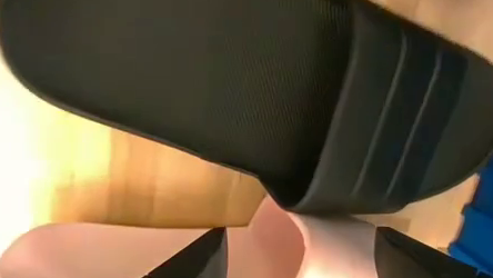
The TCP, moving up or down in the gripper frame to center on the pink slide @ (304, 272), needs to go 2.9 cm down.
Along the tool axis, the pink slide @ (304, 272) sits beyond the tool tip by 2.5 cm.
